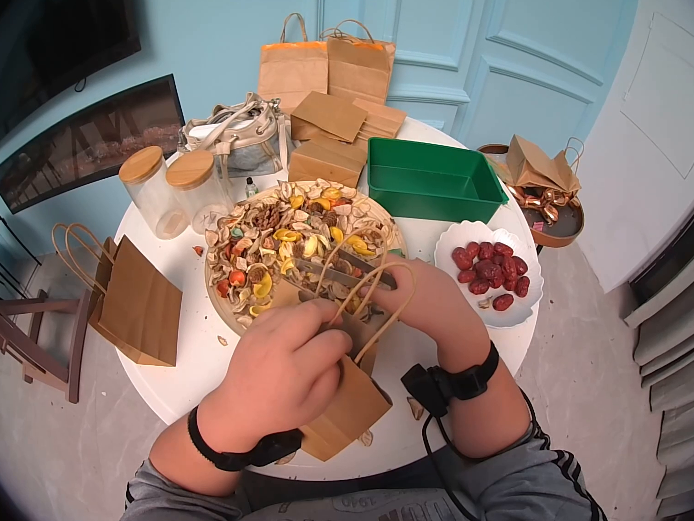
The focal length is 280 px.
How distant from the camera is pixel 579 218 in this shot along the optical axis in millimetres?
744

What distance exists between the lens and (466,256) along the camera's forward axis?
0.405 m

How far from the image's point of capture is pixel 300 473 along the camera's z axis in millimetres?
268

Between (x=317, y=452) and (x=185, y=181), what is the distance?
40.0cm

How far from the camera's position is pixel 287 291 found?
0.872 ft

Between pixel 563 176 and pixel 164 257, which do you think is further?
pixel 563 176

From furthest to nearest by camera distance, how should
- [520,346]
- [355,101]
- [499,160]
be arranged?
[499,160], [355,101], [520,346]

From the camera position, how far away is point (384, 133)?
603mm

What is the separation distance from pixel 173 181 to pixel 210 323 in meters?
0.219

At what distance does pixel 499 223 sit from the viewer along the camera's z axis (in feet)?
1.676

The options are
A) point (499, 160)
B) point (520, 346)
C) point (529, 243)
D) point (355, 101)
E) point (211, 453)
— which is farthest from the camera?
point (499, 160)

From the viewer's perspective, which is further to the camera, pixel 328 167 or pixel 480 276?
pixel 328 167

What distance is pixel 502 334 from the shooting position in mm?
369

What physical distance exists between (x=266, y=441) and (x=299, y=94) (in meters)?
0.792

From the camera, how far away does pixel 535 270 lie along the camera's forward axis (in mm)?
391

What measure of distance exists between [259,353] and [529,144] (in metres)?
0.965

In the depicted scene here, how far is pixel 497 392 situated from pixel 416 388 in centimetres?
9.0

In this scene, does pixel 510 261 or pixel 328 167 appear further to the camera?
pixel 328 167

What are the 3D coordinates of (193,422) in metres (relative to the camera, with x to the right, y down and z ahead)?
(-0.141, 0.150, 0.199)

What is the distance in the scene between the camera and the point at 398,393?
330 millimetres

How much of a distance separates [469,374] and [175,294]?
40.9cm

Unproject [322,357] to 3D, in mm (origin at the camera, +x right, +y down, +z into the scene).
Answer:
(-17, 65, 181)

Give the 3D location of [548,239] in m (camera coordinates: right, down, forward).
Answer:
(0.589, -0.052, 0.671)
